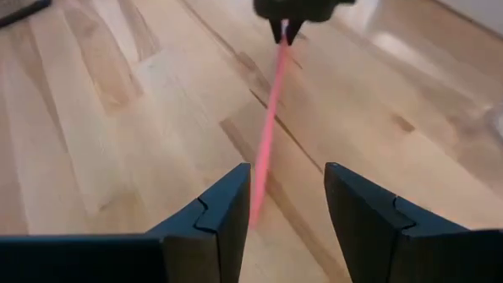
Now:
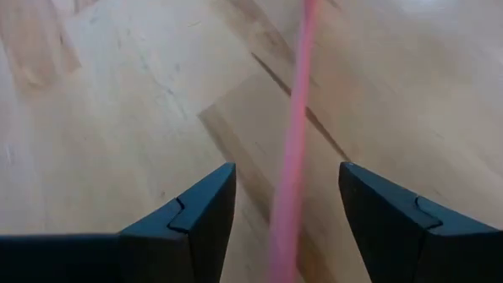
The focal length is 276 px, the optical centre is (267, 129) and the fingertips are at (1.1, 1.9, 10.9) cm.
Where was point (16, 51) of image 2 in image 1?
[100, 82]
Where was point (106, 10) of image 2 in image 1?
[159, 61]
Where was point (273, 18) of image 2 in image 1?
[262, 70]
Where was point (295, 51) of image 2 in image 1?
[274, 89]
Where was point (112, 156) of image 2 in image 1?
[169, 148]
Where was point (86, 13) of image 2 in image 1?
[146, 62]
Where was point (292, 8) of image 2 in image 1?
[271, 64]
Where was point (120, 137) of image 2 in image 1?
[173, 137]
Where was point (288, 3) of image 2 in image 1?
[269, 62]
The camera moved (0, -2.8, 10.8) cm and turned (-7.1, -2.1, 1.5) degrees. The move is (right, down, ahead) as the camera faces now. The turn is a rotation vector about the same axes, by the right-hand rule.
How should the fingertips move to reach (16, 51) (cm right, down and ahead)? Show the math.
In image 1: (100, 82)
Lens distortion: small
Corrected for the turn = (100, 82) rotated by (7.1, 2.1, -1.5) degrees = (107, 52)
Parallax in x = 107 - 16 = 91 px
Pixels from centre = 107 - 267 = -160 px
Depth = (focal length × move right - pixels from centre × move ahead) / parallax = (276 × 0 - (-160) × 10.8) / 91 = (0 - (-1728)) / 91 = 1728 / 91 = 19.0 cm
Right of the camera ≈ -17.5 cm
Down from the camera ≈ -5.4 cm
Offset = (right, down, depth) - fingertips = (-17.5, -5.4, 19.0) - (1.1, 1.9, 10.9) = (-18.6, -7.3, 8.1) cm
Between the fingers? no
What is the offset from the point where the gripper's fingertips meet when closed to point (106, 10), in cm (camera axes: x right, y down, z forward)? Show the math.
In image 1: (159, 61)
Lens distortion: small
Corrected for the turn = (159, 61) rotated by (7.1, 2.1, -1.5) degrees = (164, 27)
Parallax in x = 164 - 106 = 58 px
Pixels from centre = 164 - 267 = -103 px
Depth = (focal length × move right - pixels from centre × move ahead) / parallax = (276 × 0 - (-103) × 10.8) / 58 = (0 - (-1112.4)) / 58 = 1112.4 / 58 = 19.2 cm
Right of the camera ≈ -11.4 cm
Down from the camera ≈ -8.3 cm
Offset = (right, down, depth) - fingertips = (-11.4, -8.3, 19.2) - (1.1, 1.9, 10.9) = (-12.5, -10.2, 8.3) cm
Between the fingers? no
